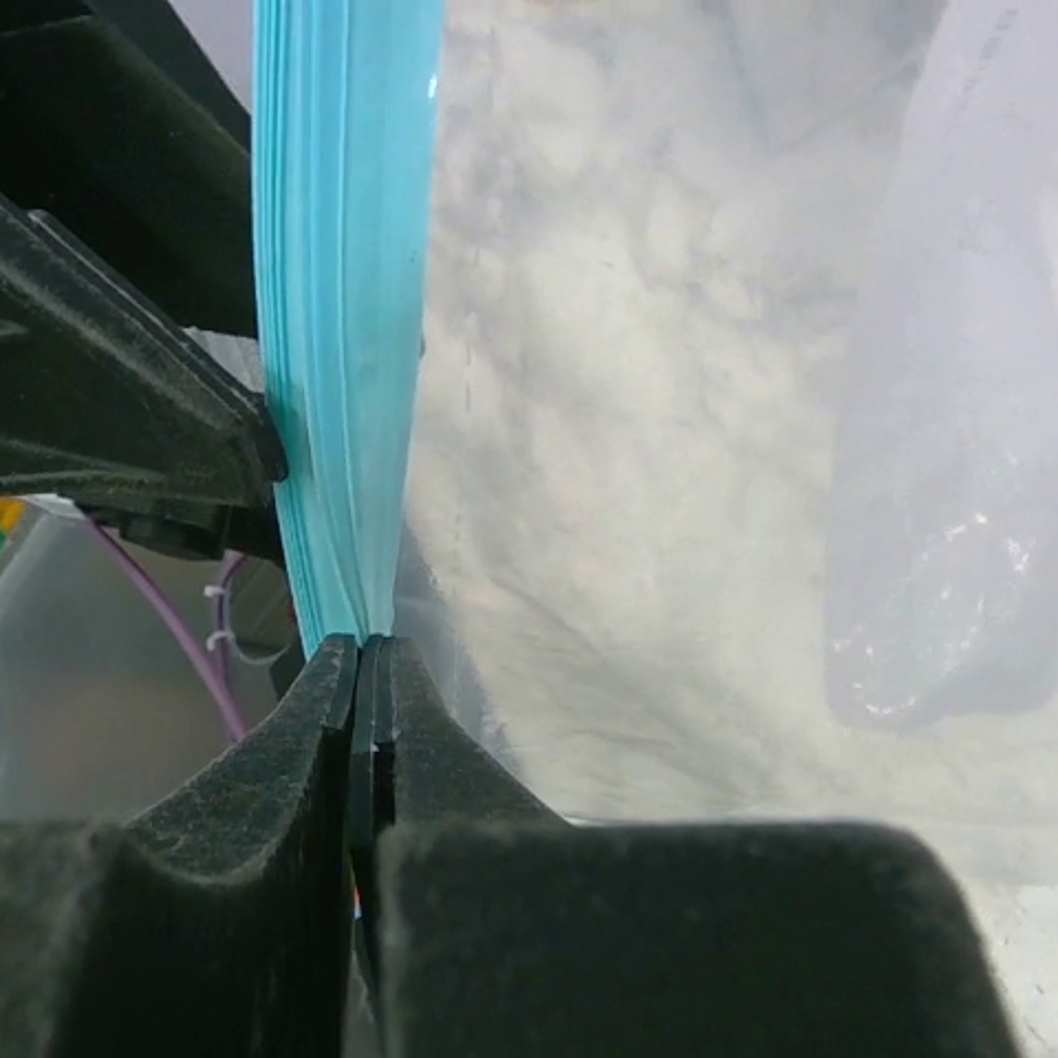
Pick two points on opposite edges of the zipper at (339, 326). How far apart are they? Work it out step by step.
Real span ≈ 2.2 cm
Edges: (258, 325), (421, 328)
Span in pixels = √((421 - 258)² + (328 - 325)²) = 163 px
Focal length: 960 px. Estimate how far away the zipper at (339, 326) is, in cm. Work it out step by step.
Distance from the camera = focal length × real span / span in pixels = 960 × 2.2 / 163 = 13.0 cm
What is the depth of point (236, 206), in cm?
14.3
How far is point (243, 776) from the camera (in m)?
0.089
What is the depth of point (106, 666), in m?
0.715
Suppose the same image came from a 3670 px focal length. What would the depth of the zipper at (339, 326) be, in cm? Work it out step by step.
Distance from the camera = focal length × real span / span in pixels = 3670 × 2.2 / 163 = 49.5 cm
